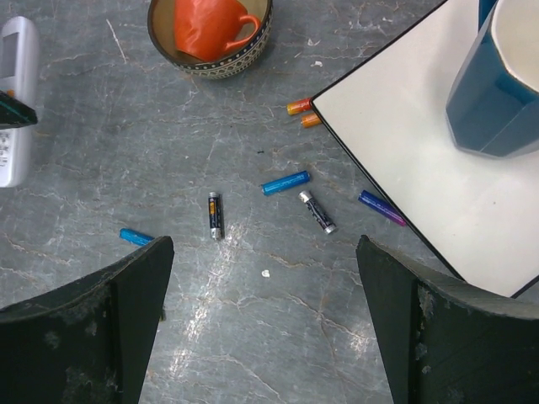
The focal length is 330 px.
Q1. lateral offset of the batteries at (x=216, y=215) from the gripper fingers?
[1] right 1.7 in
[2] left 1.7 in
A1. 2

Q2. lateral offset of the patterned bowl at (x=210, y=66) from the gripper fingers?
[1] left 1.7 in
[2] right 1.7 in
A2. 1

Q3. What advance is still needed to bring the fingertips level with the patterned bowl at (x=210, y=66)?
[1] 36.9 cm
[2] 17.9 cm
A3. 2

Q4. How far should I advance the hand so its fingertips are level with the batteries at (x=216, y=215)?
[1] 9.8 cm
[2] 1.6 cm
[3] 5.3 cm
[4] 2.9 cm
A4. 1

